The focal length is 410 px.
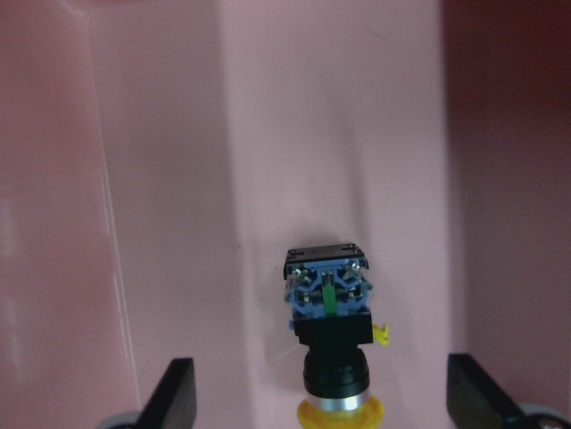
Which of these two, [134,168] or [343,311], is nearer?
[343,311]

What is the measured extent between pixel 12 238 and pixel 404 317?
165 millimetres

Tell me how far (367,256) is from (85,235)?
0.125m

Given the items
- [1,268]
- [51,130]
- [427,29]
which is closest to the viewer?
[1,268]

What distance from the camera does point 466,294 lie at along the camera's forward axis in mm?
196

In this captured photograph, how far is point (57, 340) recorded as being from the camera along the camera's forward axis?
0.502ft

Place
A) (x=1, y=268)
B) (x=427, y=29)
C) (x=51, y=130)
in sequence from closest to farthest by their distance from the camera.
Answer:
(x=1, y=268), (x=51, y=130), (x=427, y=29)

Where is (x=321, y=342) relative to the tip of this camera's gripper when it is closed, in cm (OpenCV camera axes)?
(0.2, -0.6, 1.0)

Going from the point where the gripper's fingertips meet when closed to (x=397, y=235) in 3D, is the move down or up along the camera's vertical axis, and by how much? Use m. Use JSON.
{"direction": "up", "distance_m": 0.049}

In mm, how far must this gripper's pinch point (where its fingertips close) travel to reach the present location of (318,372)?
15

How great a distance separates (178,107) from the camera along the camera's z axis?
185mm

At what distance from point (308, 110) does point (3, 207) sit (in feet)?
0.400

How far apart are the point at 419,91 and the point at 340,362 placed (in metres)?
0.122

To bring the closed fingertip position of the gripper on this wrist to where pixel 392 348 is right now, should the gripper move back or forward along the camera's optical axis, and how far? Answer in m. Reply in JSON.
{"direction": "forward", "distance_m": 0.040}

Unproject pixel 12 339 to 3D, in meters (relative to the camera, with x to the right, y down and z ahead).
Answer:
(-0.086, 0.039, 0.130)

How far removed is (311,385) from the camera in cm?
17.6

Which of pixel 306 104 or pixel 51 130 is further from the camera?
pixel 306 104

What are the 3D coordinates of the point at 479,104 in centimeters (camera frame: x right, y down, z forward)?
(8.6, -5.0, 18.3)

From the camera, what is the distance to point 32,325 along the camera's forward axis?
0.459 feet

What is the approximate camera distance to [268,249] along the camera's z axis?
0.195 m

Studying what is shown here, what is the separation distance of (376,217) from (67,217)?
0.430 ft

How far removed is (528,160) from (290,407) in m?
0.163

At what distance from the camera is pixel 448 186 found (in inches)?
7.44

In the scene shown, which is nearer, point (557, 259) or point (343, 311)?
point (343, 311)

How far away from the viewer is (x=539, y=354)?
200 millimetres

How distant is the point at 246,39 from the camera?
181 millimetres

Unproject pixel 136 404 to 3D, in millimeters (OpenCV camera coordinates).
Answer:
(-74, 93, 204)
